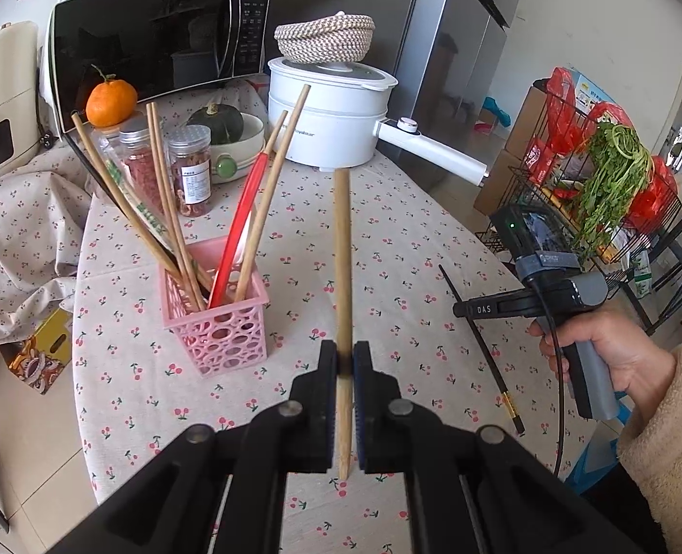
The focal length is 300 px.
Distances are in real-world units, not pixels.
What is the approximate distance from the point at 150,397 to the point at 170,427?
0.117ft

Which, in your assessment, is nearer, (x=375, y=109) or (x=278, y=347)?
(x=278, y=347)

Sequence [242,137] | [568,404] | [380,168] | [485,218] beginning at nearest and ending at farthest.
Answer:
1. [568,404]
2. [242,137]
3. [380,168]
4. [485,218]

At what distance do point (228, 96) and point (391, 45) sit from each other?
1.291 feet

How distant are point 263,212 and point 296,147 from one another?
343 millimetres

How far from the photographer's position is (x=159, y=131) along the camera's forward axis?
16.7cm

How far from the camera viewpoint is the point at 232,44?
1.442ft

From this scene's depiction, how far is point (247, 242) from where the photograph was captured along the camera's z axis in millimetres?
197

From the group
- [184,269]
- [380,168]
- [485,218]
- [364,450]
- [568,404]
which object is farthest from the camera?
[485,218]

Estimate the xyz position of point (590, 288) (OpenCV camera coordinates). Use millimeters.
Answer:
(198, 10, 175)

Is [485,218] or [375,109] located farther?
[485,218]

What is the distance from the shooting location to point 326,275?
0.358 m

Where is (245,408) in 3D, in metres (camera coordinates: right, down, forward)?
(-0.085, 0.116, 0.236)

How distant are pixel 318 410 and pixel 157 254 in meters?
0.177

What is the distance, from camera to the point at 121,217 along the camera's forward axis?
352 millimetres

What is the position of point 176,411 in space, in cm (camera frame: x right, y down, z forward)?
(-14.7, 12.1, 21.7)

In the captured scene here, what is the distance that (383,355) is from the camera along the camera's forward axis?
0.297 metres

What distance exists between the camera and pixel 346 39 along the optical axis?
0.362 m

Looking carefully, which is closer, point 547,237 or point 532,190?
point 547,237

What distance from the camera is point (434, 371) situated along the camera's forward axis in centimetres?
29.2

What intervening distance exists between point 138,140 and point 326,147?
0.304 meters

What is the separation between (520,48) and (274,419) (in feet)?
9.829

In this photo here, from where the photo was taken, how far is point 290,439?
0.070 metres
